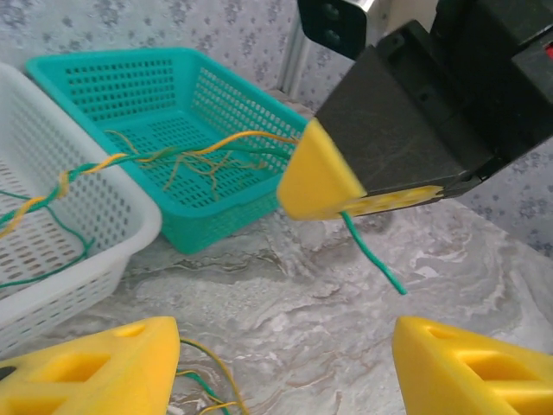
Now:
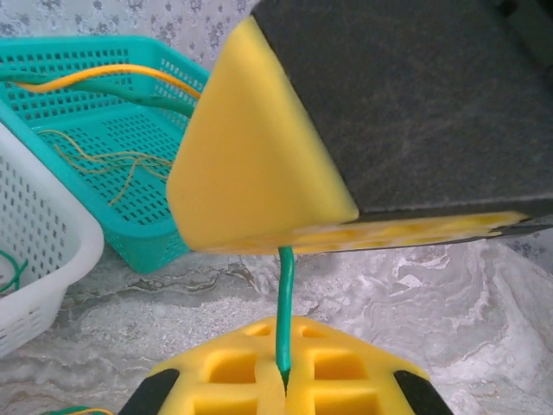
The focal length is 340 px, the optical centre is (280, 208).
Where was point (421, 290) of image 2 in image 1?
[437, 281]
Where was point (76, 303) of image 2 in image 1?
[131, 276]
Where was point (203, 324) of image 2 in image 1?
[237, 299]
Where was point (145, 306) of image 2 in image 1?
[188, 281]
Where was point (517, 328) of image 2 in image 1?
[531, 319]
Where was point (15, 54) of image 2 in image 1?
[80, 66]
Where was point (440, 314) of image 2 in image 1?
[454, 302]
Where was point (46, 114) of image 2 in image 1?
[102, 117]
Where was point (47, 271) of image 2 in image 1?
[111, 246]
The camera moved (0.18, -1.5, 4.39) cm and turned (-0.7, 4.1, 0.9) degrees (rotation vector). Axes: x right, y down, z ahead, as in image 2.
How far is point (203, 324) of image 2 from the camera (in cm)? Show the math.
Match in image 1: (237, 299)
Lens distortion: small
Without the rotation = (237, 299) rotated by (0.7, -4.1, -0.9) degrees = (214, 296)
Shift in y = 296 − 324 = -28 px
Pixels from centre = 296 − 208 = 88 px
Depth = (focal length × move down − pixels from centre × move ahead) ÷ shift = (340 × (-1.5) − 88 × 4.39) ÷ (-28) = (-510 − 386.32) ÷ (-28) = -896.32 ÷ (-28) = 32.0 cm
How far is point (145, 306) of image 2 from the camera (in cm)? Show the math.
Match in image 1: (188, 281)
Lens distortion: small
Without the rotation = (188, 281) rotated by (0.7, -4.1, -0.9) degrees = (163, 280)
Shift in y = 280 − 306 = -26 px
Pixels from centre = 280 − 208 = 72 px
Depth = (focal length × move down − pixels from centre × move ahead) ÷ shift = (340 × (-1.5) − 72 × 4.39) ÷ (-26) = (-510 − 316.08) ÷ (-26) = -826.08 ÷ (-26) = 31.8 cm
